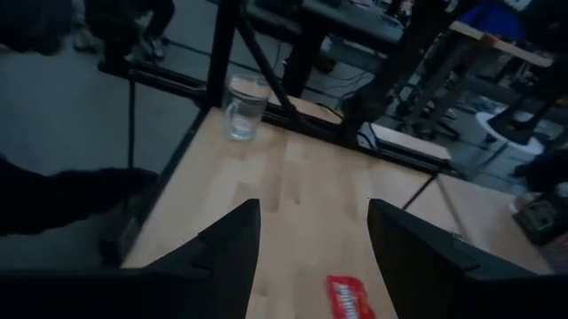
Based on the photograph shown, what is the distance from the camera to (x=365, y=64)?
274.0 cm

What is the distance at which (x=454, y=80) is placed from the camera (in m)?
2.41

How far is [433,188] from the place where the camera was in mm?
541

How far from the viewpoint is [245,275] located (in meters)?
0.08

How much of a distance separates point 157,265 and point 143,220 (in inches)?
17.29

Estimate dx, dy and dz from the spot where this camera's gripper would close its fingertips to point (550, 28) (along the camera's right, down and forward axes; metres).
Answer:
(0.286, -0.167, 0.214)

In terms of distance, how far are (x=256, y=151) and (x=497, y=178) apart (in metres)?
2.87

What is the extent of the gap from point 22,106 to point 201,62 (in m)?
1.28

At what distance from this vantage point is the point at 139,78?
721 mm

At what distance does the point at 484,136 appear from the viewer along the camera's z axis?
10.680 feet

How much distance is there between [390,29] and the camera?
3.587 ft

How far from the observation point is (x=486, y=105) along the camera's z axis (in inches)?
100.51

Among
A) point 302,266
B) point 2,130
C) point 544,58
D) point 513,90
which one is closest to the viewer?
point 302,266

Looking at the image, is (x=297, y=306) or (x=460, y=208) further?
(x=460, y=208)

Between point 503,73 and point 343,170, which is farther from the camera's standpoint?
point 503,73

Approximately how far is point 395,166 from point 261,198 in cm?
42.3

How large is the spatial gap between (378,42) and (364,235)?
72.0 cm

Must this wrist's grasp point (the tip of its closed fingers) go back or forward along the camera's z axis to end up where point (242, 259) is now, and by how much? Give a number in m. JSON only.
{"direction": "back", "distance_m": 0.030}

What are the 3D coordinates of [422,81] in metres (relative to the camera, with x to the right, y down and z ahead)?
(1.261, -0.744, 2.675)

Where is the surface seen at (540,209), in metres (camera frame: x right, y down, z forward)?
(0.406, 0.078, 0.459)

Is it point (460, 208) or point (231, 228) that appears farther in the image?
point (460, 208)

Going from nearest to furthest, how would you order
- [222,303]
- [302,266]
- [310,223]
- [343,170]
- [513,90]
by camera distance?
[222,303] → [302,266] → [310,223] → [343,170] → [513,90]

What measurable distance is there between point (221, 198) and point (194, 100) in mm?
314

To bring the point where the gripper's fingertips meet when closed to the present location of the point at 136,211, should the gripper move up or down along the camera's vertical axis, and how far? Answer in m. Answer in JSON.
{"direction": "down", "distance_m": 0.056}

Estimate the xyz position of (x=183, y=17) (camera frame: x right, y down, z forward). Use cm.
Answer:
(-110.3, -152.5, 304.2)

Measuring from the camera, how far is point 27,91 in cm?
166.0

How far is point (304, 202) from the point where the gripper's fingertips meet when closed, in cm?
48.2
